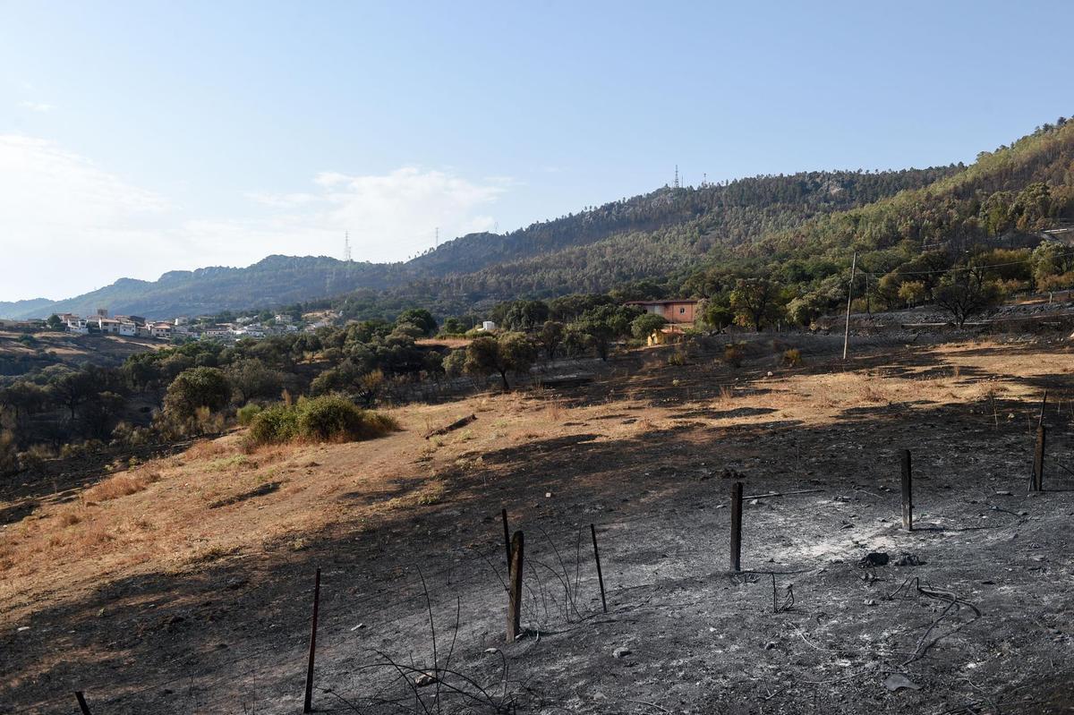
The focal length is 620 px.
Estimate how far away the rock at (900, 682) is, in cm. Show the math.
Endpoints: (884, 686), (919, 685)
Actual span ≈ 31.5 cm
Apparent span = √((919 − 884)² + (686 − 685)²) = 35 px
Depth = focal length × actual span / apparent span = 620 × 31.5 / 35 = 558.0 cm
